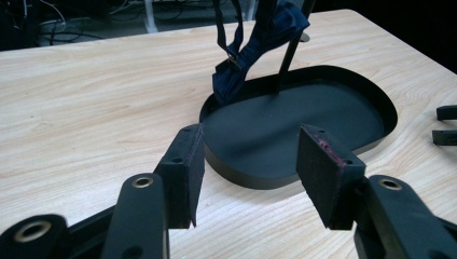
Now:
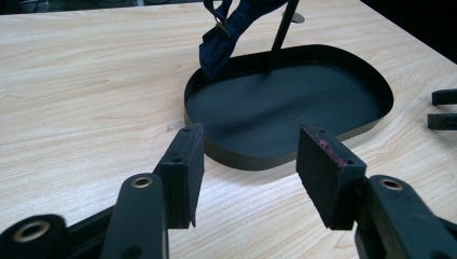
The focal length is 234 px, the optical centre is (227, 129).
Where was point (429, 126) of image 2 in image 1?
[434, 142]
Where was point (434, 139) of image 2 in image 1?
[440, 155]
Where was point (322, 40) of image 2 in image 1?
[327, 58]
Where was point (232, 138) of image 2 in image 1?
[244, 159]
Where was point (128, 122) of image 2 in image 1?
[148, 145]
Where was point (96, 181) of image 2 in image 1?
hidden
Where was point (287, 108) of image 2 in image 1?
[295, 128]
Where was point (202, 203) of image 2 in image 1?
[218, 221]
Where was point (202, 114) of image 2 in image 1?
[215, 136]
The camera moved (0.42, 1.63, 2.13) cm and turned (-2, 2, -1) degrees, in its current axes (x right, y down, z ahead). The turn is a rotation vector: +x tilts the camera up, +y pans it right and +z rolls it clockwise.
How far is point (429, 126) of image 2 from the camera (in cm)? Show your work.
Match in image 1: (434, 142)
Lens distortion: small
Corrected for the turn = (434, 142) rotated by (2, -2, 1) degrees = (419, 137)
Disparity in y = 137 - 126 = 11 px
Pixels from centre = 137 - 129 = 8 px
Depth = (focal length × move down - pixels from centre × move ahead) / disparity = (234 × 1.63 - 8 × 2.13) / 11 = (381.42 - 17.04) / 11 = 364.38 / 11 = 33.1 cm
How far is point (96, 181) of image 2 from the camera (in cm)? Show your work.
Match in image 1: hidden, so can't triangulate
Depth by eye ≈ 21.6 cm
